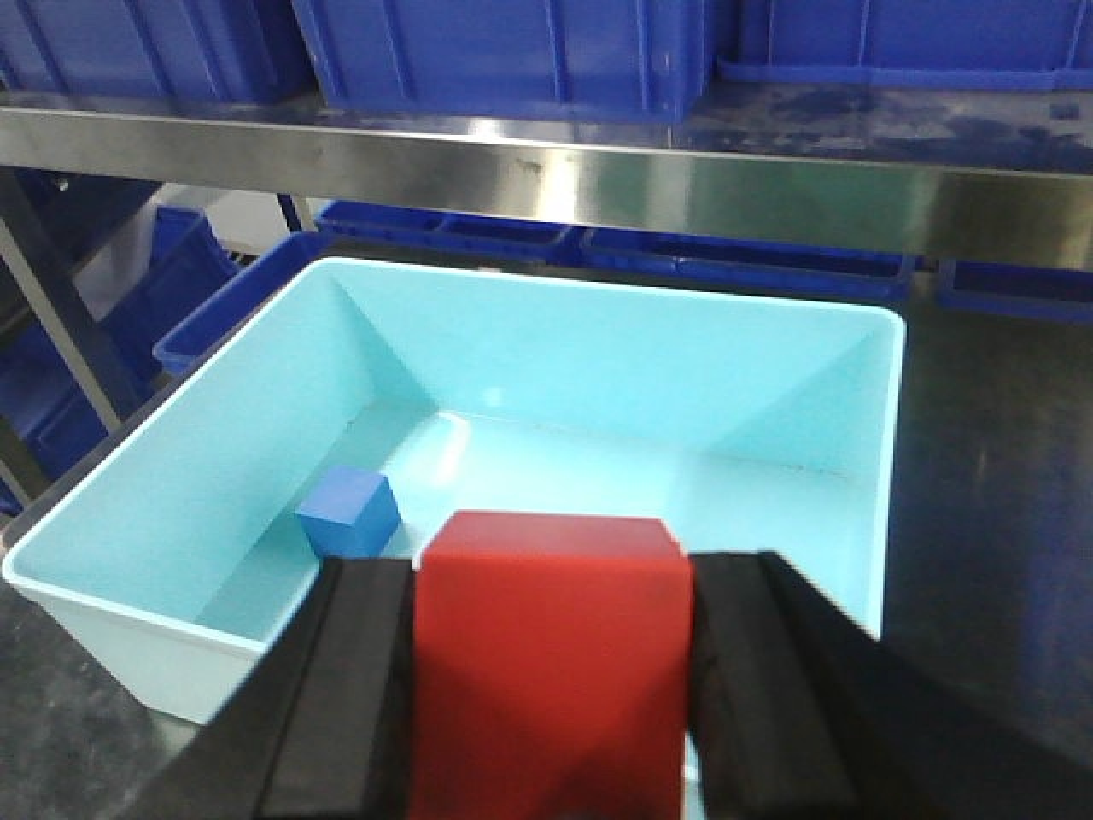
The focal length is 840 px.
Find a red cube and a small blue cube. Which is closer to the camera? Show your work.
Red cube: pixel (552, 694), depth ≈ 10.1 cm
Small blue cube: pixel (347, 509), depth ≈ 41.7 cm
Compare the depths: 10.1 < 41.7
Closer to the camera: red cube
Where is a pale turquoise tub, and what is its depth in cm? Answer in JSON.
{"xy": [101, 573], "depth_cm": 36.3}
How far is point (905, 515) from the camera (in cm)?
42.7
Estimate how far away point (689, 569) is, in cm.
10.2
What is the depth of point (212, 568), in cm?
42.0
